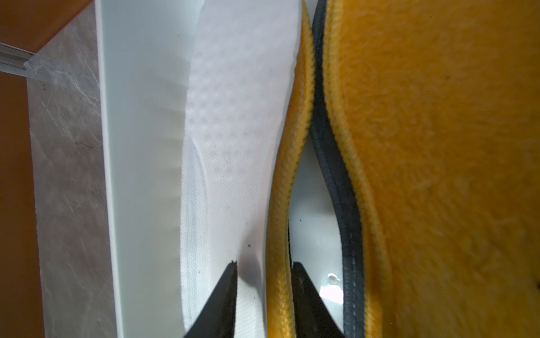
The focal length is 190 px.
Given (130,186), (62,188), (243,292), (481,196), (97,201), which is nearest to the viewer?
(481,196)

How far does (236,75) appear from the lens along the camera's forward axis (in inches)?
4.08

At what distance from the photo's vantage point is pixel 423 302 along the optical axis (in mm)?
73

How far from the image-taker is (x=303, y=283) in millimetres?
78

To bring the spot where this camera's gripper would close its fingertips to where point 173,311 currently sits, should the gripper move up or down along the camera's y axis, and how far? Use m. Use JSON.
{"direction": "down", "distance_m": 0.055}

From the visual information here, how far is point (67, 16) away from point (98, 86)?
153mm

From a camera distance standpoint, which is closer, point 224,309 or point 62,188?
point 224,309

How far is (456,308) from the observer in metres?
0.068

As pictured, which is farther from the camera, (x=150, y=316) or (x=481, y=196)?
(x=150, y=316)

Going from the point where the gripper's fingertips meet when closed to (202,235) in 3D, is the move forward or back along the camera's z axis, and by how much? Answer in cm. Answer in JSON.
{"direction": "forward", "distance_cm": 2.0}

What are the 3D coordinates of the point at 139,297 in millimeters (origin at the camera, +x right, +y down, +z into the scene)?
(-85, 83, 129)

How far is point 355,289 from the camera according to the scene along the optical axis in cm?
10.2

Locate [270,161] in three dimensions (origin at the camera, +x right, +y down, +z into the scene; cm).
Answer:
(0.3, -0.2, 9.1)

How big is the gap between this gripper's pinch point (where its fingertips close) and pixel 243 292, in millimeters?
16

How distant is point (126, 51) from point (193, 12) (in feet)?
0.222

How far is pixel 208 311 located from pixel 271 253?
0.122ft

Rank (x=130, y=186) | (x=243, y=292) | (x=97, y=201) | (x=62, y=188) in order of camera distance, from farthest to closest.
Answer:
(x=62, y=188) > (x=97, y=201) > (x=130, y=186) > (x=243, y=292)

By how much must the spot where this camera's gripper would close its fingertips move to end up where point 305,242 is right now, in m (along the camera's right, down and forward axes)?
(0.029, 0.000, 0.038)

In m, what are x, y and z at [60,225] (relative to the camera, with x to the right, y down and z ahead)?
(-0.376, 0.103, 0.348)

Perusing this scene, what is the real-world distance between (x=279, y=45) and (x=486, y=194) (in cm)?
9.7

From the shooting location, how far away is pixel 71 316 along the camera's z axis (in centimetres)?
33.9

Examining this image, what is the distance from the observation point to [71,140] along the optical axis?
1.029ft

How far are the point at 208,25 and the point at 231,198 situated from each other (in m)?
0.097

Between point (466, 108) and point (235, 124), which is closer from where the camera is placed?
point (466, 108)

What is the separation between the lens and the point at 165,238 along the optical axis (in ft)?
0.478

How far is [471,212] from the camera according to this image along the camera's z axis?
6.4cm

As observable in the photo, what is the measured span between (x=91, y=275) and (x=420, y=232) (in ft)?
1.390
